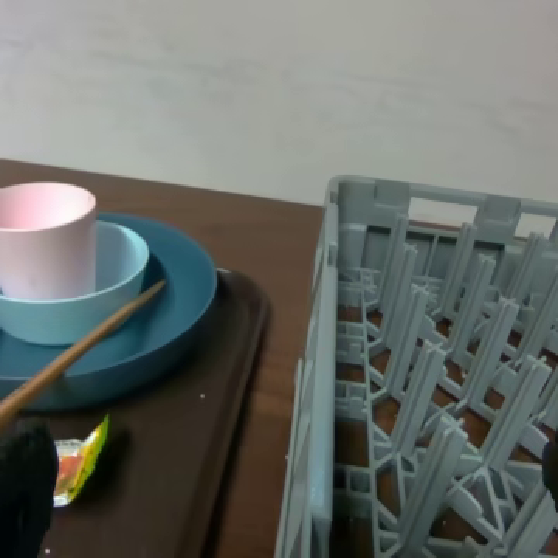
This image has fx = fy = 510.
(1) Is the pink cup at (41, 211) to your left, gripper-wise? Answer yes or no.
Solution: Yes.
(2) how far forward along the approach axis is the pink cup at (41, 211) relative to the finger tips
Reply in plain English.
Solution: Measured along the approach axis, the fingertips are short of the pink cup at (41, 211) by 10.3 in.
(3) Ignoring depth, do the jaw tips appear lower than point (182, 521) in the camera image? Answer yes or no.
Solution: No.
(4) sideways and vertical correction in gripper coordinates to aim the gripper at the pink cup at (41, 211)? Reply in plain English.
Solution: The in-plane displacement from the gripper axis to the pink cup at (41, 211) amounts to 7.0 in to the left and 1.3 in down.
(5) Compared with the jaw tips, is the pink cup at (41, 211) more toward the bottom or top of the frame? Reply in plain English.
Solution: The pink cup at (41, 211) is closer to the top edge than the jaw tips.
